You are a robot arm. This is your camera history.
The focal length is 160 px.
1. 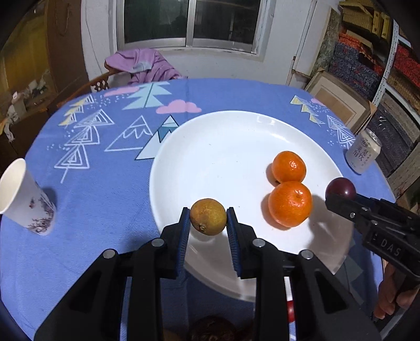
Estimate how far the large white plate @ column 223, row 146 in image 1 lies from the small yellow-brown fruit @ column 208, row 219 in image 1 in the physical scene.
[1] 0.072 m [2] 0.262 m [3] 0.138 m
3
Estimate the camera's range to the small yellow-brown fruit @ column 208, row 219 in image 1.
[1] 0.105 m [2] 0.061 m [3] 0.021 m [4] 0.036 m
1
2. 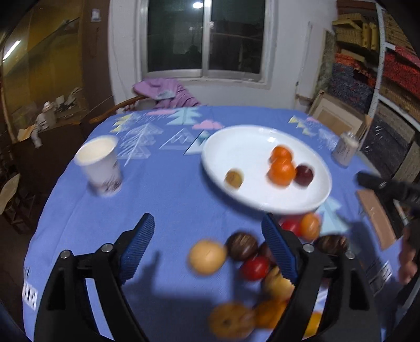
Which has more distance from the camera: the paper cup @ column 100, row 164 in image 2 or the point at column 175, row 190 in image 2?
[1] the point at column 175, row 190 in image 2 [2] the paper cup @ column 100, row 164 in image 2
1
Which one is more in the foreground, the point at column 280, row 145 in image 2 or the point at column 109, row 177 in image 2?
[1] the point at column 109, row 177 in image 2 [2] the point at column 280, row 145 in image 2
1
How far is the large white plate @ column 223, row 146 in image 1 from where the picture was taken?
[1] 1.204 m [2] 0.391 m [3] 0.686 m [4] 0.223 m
4
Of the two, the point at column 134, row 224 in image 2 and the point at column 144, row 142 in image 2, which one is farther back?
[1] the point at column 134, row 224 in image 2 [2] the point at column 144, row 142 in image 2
2
